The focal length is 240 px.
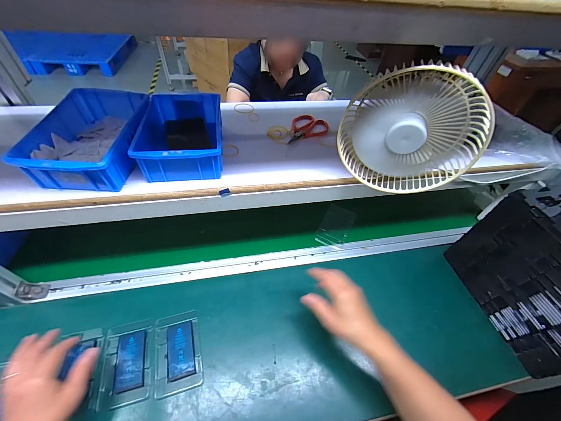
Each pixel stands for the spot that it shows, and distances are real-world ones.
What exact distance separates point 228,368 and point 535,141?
2.631 ft

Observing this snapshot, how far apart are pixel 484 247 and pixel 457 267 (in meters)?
0.09

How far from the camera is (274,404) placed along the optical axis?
0.41m

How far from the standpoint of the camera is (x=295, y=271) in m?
0.55

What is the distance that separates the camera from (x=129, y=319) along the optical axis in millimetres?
472

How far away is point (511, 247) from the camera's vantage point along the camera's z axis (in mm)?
476

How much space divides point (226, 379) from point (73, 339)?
10.13 inches

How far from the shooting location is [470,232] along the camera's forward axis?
1.805 ft

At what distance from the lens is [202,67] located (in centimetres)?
224.4

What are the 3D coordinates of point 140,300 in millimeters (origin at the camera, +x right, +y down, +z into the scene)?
(-287, 183, 499)

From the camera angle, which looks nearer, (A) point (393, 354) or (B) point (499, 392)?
(A) point (393, 354)

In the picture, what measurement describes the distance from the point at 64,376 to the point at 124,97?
1.510 feet

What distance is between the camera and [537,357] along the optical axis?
1.475 feet

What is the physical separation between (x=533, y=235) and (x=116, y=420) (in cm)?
76.6

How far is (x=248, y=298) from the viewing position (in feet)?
1.70

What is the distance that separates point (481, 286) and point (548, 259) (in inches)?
5.71

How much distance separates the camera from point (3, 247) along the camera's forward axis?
0.50m

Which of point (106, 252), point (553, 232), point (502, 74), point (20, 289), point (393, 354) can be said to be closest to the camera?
point (393, 354)

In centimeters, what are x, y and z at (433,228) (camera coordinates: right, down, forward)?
(49.4, 5.7, 78.8)

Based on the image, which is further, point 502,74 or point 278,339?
point 502,74

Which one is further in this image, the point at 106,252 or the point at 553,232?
the point at 106,252

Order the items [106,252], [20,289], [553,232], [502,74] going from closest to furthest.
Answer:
[553,232] < [20,289] < [106,252] < [502,74]

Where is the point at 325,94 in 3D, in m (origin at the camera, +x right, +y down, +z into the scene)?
(0.155, -0.398, 0.835)
